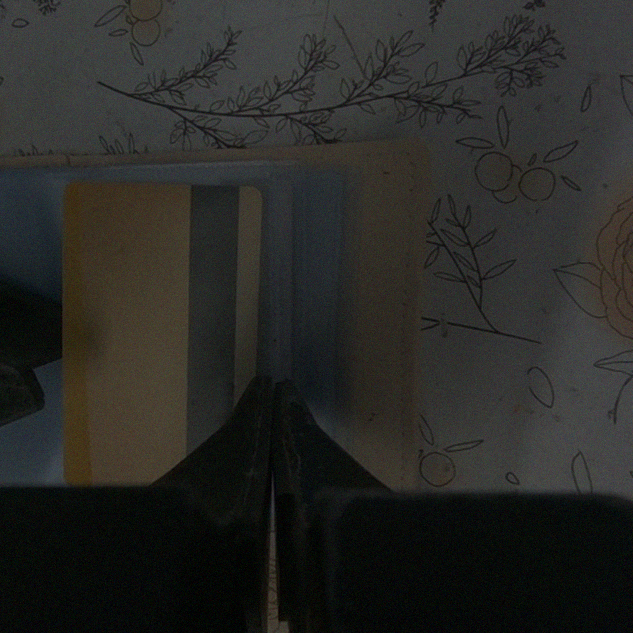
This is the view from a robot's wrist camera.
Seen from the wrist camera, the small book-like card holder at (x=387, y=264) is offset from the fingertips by 2.9 centimeters to the right.
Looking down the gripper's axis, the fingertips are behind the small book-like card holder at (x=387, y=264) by 2.3 centimeters.
